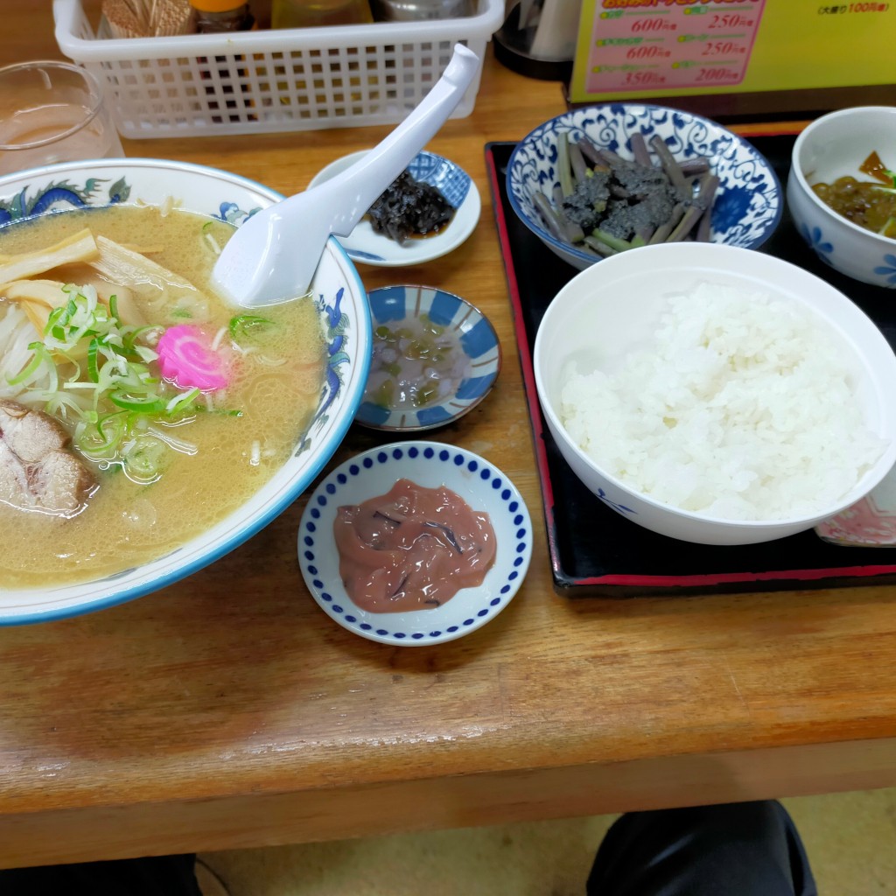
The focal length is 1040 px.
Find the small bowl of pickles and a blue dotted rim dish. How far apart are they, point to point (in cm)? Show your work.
Small bowl of pickles: at (426, 360), depth: about 47.1 cm
Blue dotted rim dish: at (427, 476), depth: about 43.6 cm
Gap across the image: about 5.2 cm
Depth gap = 47.1 - 43.6 = 3.5 cm
Total distance = sqrt(gap across the image^2 + depth gap^2) = sqrt(5.2^2 + 3.5^2) = 6.3 cm
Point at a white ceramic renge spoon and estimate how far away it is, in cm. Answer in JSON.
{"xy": [330, 203], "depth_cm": 42.9}
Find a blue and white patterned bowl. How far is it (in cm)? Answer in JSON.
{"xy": [682, 138], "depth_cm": 54.6}
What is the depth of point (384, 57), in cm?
55.1
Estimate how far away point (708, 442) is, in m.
0.418
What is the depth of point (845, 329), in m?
0.445
